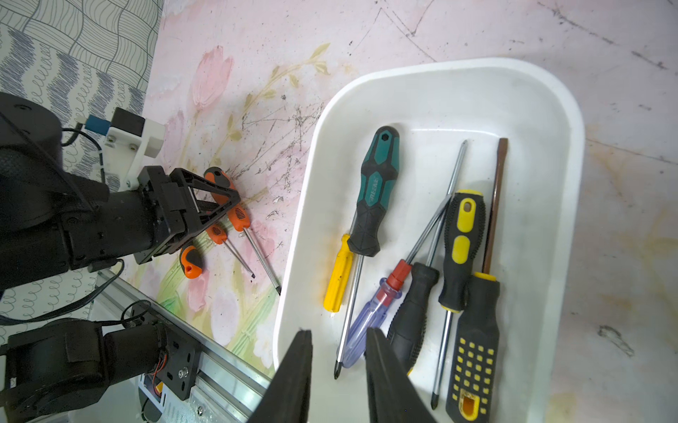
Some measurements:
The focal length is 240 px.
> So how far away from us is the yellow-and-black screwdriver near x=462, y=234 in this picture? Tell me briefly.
About 170mm from the camera.
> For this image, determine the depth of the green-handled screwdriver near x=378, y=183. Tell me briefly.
That's 201mm.
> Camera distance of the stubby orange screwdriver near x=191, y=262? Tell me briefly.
The stubby orange screwdriver near x=191, y=262 sits about 340mm away.
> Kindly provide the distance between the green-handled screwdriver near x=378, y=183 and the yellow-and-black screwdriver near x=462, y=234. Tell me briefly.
They're about 73mm apart.
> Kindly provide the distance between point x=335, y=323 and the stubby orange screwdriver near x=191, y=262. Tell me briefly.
I'd say 235mm.
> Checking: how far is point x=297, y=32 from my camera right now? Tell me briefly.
Approximately 323mm.
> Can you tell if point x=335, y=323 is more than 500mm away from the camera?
Nope
